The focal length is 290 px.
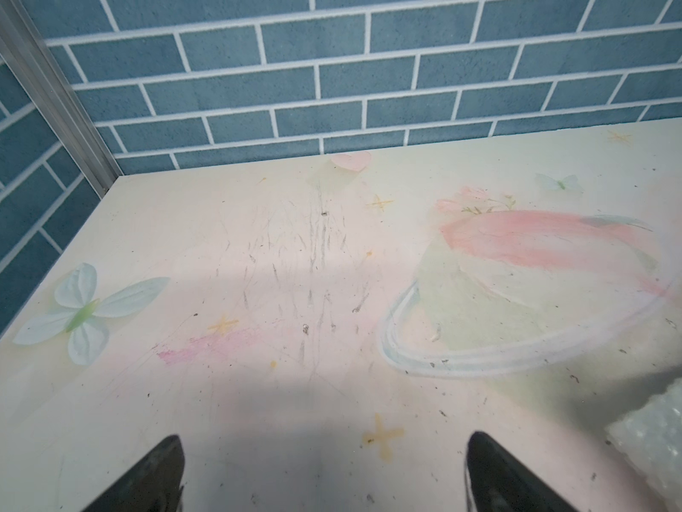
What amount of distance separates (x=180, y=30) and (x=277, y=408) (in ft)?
1.253

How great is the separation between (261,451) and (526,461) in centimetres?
14.2

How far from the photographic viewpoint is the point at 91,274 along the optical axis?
10.03 inches

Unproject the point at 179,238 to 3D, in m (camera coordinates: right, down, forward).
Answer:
(-0.165, -0.016, 0.284)

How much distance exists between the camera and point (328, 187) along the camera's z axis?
0.336 metres

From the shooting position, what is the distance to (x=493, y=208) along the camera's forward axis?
0.955ft

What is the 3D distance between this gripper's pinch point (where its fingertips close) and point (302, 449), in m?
0.081

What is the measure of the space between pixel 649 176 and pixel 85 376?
544 millimetres

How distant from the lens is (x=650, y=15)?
35.9 centimetres

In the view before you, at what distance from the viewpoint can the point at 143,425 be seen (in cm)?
16.6

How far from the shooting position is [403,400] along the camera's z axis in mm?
173

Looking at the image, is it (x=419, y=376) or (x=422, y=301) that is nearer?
(x=419, y=376)

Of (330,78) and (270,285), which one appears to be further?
(330,78)

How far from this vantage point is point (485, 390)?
0.176m

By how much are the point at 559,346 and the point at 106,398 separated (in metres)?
0.300

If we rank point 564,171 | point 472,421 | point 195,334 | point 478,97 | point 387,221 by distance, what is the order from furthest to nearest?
point 478,97 > point 564,171 > point 387,221 > point 195,334 > point 472,421

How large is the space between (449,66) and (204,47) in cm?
29.5

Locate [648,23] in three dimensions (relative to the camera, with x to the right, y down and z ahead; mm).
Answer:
(362, -256, 363)

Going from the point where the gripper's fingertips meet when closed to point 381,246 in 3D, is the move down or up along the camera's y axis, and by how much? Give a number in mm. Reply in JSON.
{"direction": "up", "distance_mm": 61}

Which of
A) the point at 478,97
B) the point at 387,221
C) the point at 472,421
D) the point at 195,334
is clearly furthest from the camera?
the point at 478,97

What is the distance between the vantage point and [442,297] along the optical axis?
0.221 metres

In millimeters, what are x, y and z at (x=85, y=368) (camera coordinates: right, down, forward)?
(-181, 74, 192)

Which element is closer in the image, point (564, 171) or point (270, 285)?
point (270, 285)

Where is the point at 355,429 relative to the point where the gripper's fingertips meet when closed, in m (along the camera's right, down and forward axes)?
(0.012, 0.041, 0.069)

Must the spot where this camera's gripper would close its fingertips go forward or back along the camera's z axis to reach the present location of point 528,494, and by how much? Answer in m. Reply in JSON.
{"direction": "back", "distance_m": 0.026}

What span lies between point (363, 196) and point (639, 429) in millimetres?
256

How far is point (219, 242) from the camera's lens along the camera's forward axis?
276 mm
